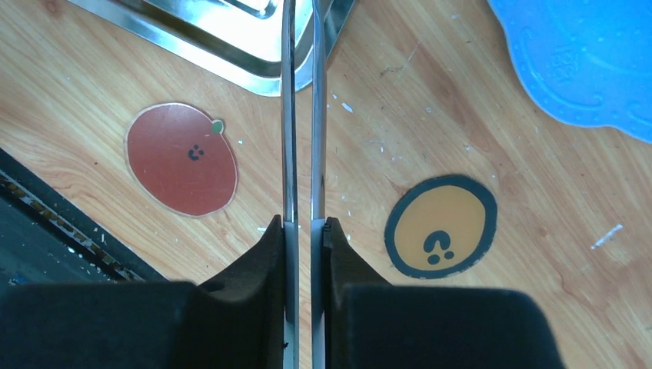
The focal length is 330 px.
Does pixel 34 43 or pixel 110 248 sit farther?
pixel 110 248

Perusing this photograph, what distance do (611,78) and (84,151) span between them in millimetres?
358

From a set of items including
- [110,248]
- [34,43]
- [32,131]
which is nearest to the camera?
[34,43]

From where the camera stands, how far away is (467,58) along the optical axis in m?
0.206

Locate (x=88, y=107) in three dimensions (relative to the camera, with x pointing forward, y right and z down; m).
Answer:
(0.230, -0.164, -0.053)

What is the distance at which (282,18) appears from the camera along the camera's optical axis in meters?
0.193

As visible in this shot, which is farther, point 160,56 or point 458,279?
point 458,279

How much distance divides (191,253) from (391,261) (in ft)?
0.538

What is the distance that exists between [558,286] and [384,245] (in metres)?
0.148

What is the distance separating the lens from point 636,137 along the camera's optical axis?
0.654 feet

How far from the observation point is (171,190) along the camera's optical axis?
251 mm

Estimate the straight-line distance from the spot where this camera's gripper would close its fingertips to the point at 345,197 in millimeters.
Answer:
100

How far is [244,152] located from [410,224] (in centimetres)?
13.5

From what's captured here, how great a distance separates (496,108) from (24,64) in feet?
1.040

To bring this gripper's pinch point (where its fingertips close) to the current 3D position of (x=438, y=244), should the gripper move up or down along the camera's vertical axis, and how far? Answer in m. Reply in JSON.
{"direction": "down", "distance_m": 0.028}

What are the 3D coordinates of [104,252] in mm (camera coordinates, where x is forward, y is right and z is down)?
(300, -200, 64)

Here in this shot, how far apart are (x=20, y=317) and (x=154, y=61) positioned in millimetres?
222

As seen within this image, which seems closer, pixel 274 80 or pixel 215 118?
pixel 274 80

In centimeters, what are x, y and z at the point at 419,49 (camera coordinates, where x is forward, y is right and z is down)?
(20.5, 6.0, -8.3)

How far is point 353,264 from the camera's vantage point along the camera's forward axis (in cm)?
9.0

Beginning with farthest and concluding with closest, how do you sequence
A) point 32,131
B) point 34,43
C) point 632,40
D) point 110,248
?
1. point 110,248
2. point 32,131
3. point 34,43
4. point 632,40

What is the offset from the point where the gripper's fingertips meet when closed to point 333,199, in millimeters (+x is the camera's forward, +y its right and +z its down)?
(98, 14, -7)

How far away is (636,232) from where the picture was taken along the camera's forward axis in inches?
9.65

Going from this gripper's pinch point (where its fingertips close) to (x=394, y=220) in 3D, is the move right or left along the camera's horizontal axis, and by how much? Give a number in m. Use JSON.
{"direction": "right", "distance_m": 0.060}

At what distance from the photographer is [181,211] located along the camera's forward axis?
0.844 feet

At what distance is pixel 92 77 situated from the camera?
222 millimetres

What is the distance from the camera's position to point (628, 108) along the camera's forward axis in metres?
0.200
